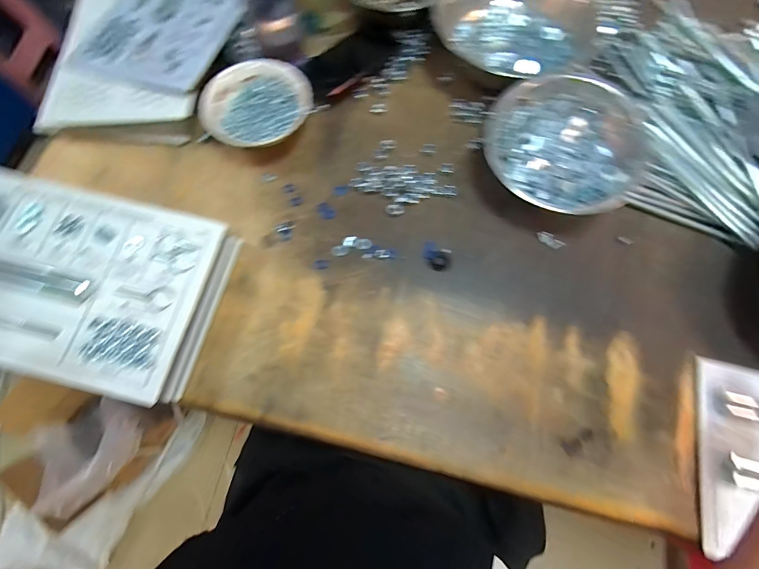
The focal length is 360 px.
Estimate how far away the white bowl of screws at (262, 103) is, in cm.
54.2
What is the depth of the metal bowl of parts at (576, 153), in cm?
52.2
